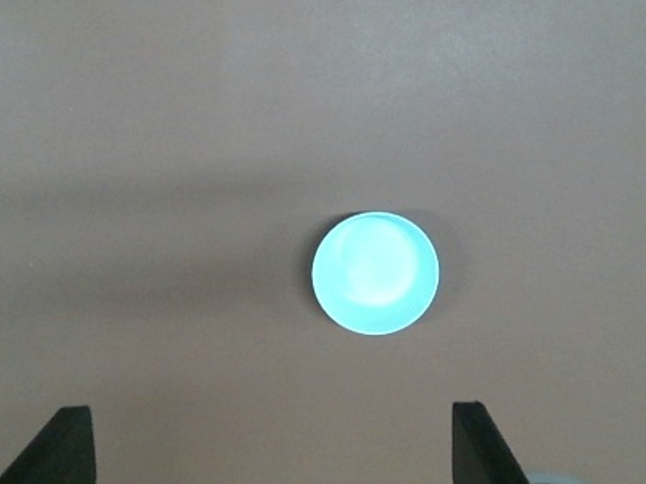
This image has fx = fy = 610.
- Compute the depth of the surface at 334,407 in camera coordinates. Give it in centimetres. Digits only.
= 65.6
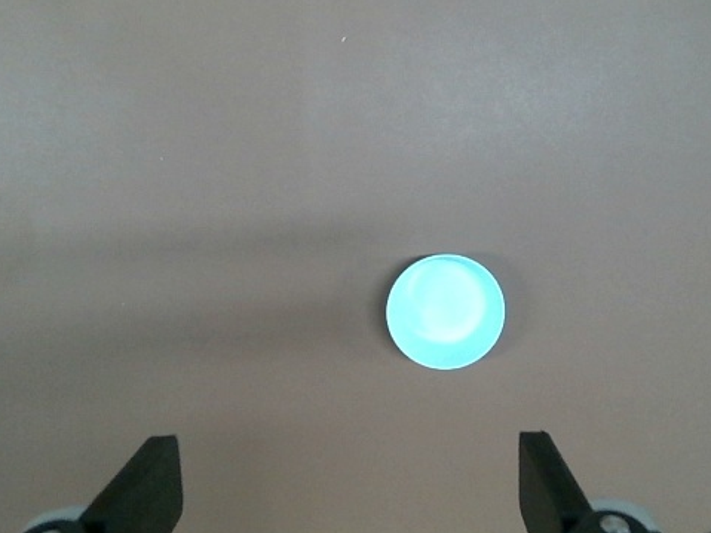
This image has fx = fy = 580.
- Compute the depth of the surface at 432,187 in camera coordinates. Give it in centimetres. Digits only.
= 59.3
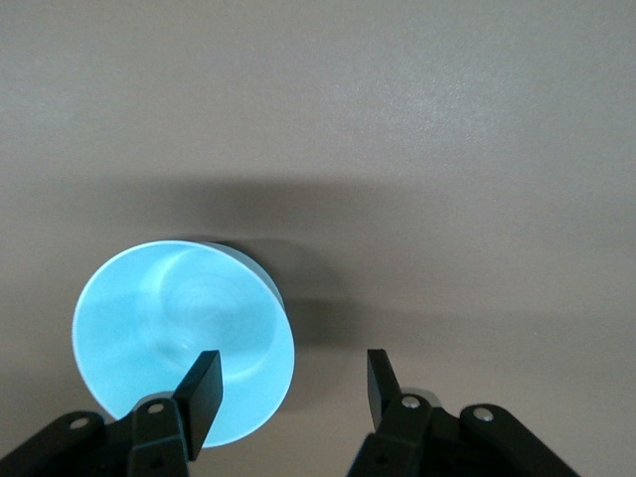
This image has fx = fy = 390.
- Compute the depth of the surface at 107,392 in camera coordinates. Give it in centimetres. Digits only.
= 21.7
